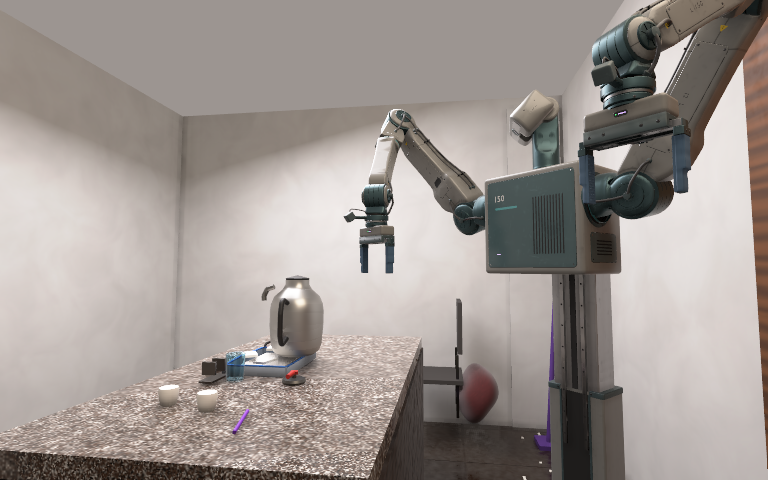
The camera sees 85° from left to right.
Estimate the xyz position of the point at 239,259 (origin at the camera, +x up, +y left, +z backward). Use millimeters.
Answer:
(-177, 1311, -3807)

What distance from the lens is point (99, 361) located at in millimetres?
3014

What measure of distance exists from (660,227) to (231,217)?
129.60 inches

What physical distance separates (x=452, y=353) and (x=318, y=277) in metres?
1.312

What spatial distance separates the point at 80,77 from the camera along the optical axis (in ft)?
9.436

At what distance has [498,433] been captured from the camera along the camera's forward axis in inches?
126.52

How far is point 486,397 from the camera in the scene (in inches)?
109.42

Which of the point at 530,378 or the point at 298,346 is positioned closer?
the point at 298,346

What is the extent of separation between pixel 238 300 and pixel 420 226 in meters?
1.762

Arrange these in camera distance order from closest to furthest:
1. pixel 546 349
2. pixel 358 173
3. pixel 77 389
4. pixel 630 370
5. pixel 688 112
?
1. pixel 688 112
2. pixel 630 370
3. pixel 77 389
4. pixel 546 349
5. pixel 358 173

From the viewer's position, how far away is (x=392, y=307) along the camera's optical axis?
357.2 cm

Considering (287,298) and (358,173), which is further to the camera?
(358,173)

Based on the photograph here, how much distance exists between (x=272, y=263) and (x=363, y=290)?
86.3 centimetres

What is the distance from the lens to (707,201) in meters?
1.558

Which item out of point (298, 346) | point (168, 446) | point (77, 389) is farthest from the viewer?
point (77, 389)

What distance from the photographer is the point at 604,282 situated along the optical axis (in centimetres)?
117.2

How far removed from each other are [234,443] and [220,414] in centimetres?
22.0

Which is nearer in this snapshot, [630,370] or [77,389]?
[630,370]

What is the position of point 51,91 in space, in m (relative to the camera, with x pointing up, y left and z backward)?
(0.942, 2.110, -2.663)

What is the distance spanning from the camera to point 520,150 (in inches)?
137.34

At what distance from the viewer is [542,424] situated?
10.866ft

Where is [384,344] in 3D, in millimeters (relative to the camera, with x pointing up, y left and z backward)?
(-557, -3, -2236)

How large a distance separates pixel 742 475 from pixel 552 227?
1172mm
